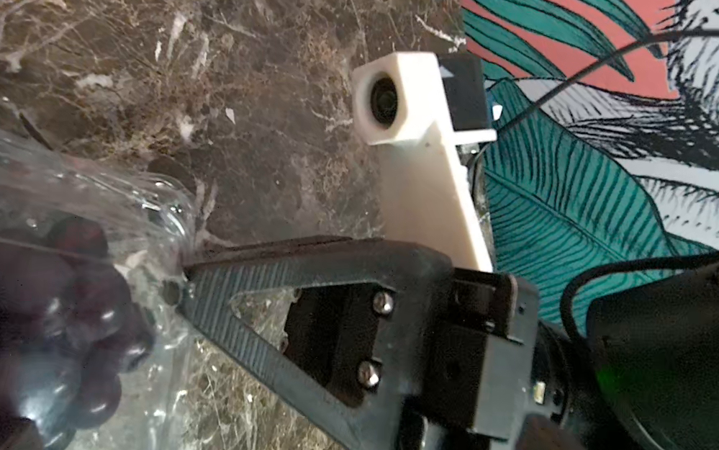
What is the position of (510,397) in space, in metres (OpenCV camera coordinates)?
(0.041, 0.045, 0.154)

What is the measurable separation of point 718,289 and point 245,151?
0.625 ft

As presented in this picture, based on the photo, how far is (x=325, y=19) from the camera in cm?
31.0

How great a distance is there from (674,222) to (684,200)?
0.92 inches

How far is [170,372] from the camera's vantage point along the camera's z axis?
209 mm

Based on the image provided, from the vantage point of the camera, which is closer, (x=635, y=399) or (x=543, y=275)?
(x=635, y=399)

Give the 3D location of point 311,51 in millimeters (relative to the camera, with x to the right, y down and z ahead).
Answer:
(-32, -103, 297)

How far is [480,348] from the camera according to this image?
5.97 inches

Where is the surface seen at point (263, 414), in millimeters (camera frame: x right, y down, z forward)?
(-53, 91, 260)

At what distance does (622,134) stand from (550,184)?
8.6 cm

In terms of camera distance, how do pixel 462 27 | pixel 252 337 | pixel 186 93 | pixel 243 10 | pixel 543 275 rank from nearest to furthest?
pixel 252 337 < pixel 186 93 < pixel 243 10 < pixel 462 27 < pixel 543 275

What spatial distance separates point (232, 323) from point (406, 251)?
57mm

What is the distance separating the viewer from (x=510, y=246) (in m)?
0.652

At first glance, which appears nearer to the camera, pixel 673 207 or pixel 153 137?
pixel 153 137

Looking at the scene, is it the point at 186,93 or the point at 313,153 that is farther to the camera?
the point at 313,153

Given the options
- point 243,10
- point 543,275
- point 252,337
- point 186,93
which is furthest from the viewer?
point 543,275

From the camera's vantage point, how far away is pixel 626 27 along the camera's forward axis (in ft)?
1.731

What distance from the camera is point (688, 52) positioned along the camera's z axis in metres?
0.511

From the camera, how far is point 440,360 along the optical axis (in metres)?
0.159

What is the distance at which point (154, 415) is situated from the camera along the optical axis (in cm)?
20.2

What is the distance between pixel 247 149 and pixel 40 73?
0.109m

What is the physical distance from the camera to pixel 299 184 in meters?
0.286

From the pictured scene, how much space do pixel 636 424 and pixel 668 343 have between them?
0.028 metres
